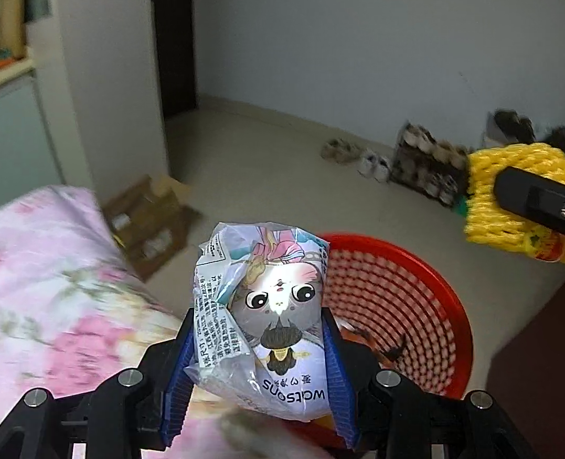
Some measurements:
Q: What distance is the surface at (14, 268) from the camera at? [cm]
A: 22.7
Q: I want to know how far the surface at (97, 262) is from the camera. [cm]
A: 25.0
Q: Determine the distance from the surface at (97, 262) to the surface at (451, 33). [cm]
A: 176.1
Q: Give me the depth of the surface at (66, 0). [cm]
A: 52.8
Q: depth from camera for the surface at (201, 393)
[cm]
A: 17.6
